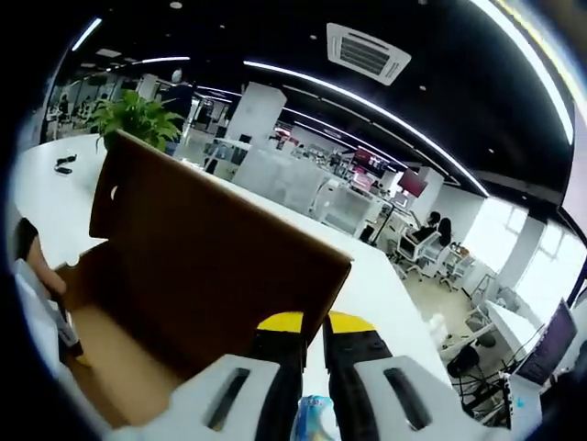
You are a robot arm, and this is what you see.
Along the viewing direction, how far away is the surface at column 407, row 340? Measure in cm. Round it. The camera is 38 cm from the surface at column 407, row 340.
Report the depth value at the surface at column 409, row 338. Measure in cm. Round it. Its depth is about 39 cm.
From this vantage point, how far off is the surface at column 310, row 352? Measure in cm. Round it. It's about 28 cm away.
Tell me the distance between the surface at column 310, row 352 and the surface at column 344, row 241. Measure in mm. Somewhere around 444 mm.
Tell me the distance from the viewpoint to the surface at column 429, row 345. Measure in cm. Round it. I'd say 39 cm.
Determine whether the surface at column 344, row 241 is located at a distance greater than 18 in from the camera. yes
